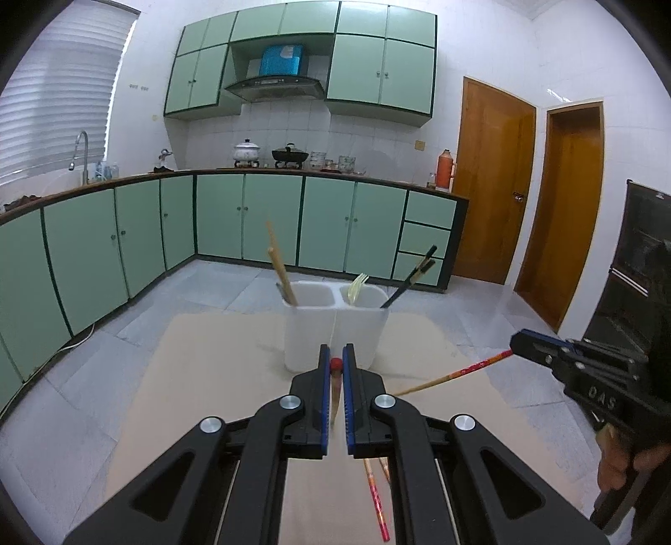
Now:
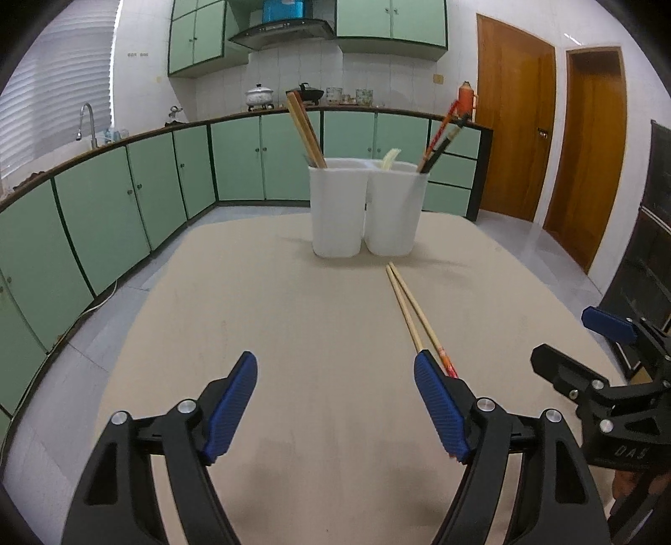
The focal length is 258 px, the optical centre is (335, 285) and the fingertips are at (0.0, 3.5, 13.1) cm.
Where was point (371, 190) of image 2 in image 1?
[337, 323]
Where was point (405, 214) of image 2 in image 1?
[367, 340]
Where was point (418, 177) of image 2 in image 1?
[380, 313]
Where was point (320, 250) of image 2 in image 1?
[290, 365]
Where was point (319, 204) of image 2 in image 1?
[292, 334]
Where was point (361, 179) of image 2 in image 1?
[329, 316]
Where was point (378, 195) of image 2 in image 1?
[343, 325]
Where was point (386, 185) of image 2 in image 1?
[351, 319]
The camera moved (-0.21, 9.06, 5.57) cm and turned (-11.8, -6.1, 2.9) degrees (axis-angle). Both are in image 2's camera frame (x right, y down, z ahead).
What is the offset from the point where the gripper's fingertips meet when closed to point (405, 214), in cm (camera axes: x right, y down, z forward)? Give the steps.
In image 1: (367, 340)
Lens distortion: too large to triangulate
Depth ~ 30.8 cm
Right of the camera ~ 8.8 cm
Down from the camera ~ -9.0 cm
Offset = (right, down, depth) - fingertips = (8.8, -9.0, 30.8) - (0.0, 3.5, 13.1) = (8.8, -12.5, 17.7) cm
Between the fingers? no
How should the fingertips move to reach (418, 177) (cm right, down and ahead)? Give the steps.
In image 1: (380, 313)
Lens distortion: too large to triangulate
Depth ~ 27.5 cm
Right of the camera ~ 9.8 cm
Down from the camera ~ -12.8 cm
Offset = (right, down, depth) - fingertips = (9.8, -12.8, 27.5) - (0.0, 3.5, 13.1) = (9.8, -16.3, 14.4) cm
Between the fingers? no
